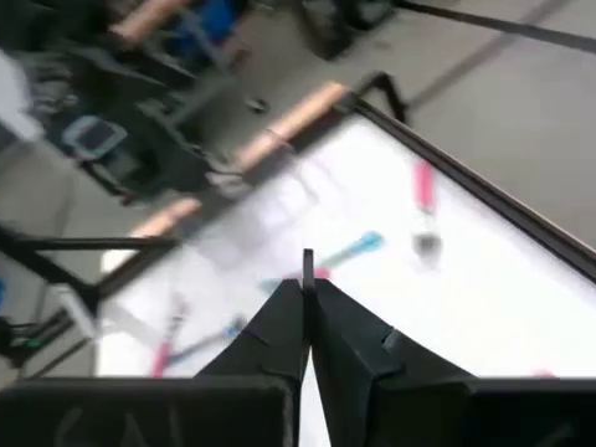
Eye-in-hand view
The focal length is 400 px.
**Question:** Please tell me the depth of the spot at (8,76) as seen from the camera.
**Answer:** The spot at (8,76) has a depth from the camera of 434.3 centimeters.

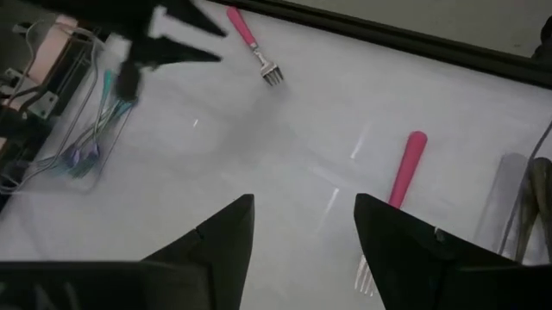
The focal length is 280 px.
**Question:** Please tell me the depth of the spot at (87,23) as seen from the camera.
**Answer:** The spot at (87,23) has a depth from the camera of 25.9 centimeters.

